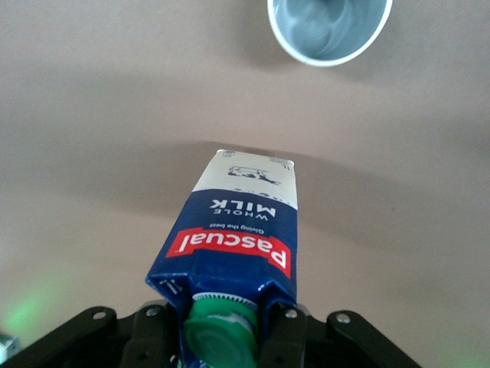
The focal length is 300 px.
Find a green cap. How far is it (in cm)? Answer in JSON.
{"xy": [220, 326], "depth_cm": 11.0}
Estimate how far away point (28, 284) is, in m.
0.465
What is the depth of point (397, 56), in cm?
29.0
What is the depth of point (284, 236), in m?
0.148
